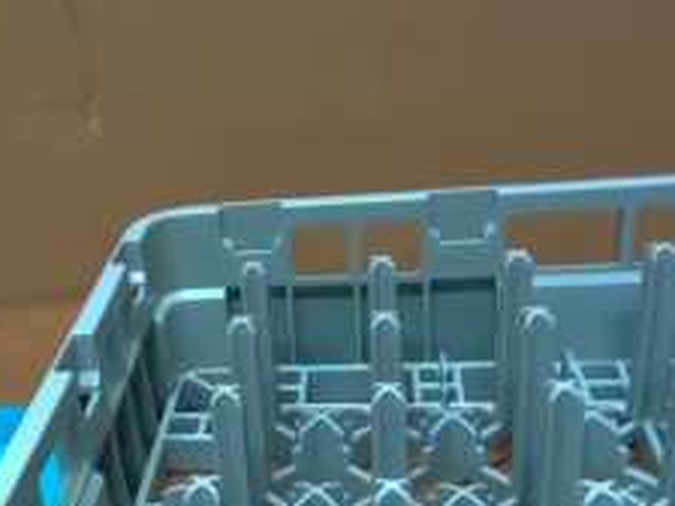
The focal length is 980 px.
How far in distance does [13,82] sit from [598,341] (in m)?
0.352

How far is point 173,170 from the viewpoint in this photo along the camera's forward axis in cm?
59.6

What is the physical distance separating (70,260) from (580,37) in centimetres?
31.9

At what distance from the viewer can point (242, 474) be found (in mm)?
363

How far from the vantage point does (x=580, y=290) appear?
472 millimetres

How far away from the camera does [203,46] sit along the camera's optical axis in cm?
56.7

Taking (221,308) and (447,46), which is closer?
(221,308)

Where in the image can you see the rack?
(586, 498)

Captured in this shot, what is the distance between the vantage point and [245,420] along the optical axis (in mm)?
414

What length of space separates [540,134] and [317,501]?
0.942 feet

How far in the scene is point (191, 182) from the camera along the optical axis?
0.600 m

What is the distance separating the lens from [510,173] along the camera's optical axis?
1.967 ft

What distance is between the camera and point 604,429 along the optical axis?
41.9cm

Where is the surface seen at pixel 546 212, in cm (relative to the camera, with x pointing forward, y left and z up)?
(45.1, -8.5, 1.6)

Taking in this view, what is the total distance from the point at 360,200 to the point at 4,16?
25.5 centimetres

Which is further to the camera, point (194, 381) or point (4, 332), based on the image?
point (4, 332)

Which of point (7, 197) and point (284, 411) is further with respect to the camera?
point (7, 197)

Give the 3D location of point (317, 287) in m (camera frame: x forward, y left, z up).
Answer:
(0.467, 0.011, -0.016)
